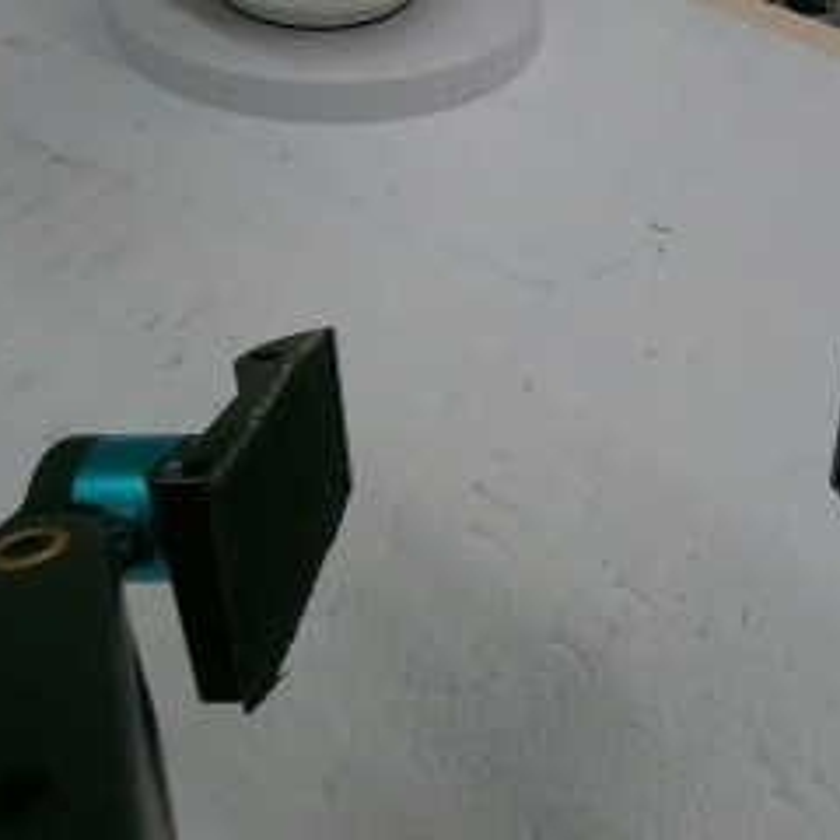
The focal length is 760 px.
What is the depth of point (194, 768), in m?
0.13
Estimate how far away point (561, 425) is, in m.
0.19
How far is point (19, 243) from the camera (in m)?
0.21
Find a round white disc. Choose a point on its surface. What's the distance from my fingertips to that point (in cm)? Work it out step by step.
Where the fingertips would meet: at (591, 463), depth ≈ 11.2 cm
Round white disc: at (316, 61), depth ≈ 25.3 cm
Forward = object depth - fingertip depth = 25.3 - 11.2 = 14.1 cm
Right of the fingertips ≈ -8.0 cm
Down from the fingertips ≈ -12.6 cm
Total distance = √(forward² + right² + down²) = √(14.1² + (-8.0)² + (-12.6)²) = 20.5 cm
